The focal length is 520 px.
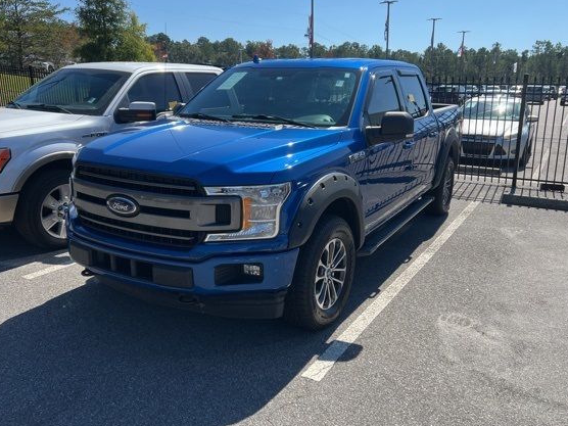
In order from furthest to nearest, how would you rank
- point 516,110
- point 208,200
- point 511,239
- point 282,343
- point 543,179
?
point 516,110 > point 543,179 > point 511,239 > point 282,343 > point 208,200

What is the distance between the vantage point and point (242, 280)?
323 centimetres

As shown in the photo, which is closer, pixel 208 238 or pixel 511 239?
pixel 208 238

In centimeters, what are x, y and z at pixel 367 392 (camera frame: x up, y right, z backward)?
(-109, 51, -316)

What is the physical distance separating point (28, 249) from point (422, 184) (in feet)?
14.5

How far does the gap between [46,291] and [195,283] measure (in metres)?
2.07

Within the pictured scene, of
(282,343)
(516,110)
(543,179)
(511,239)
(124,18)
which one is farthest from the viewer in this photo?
(124,18)

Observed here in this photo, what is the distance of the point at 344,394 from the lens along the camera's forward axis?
3.14 m

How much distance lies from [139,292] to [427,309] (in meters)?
2.38

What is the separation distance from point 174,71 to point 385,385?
16.2ft

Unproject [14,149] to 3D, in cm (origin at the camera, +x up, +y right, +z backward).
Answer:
(60, -254, -488)

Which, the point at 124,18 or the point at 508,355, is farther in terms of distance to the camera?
the point at 124,18

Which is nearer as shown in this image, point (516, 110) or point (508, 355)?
point (508, 355)

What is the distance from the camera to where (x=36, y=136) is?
5059mm

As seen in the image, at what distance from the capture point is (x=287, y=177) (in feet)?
10.6

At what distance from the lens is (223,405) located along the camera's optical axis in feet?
9.91

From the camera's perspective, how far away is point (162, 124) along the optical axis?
4.24 m

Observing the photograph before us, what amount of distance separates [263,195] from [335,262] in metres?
0.99

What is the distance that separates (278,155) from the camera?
339cm

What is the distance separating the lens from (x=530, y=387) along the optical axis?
128 inches

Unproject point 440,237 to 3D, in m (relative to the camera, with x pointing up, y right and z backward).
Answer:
(-0.30, 1.93, -6.37)

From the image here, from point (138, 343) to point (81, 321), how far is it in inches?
24.5

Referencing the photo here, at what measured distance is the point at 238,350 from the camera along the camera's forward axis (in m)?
3.62
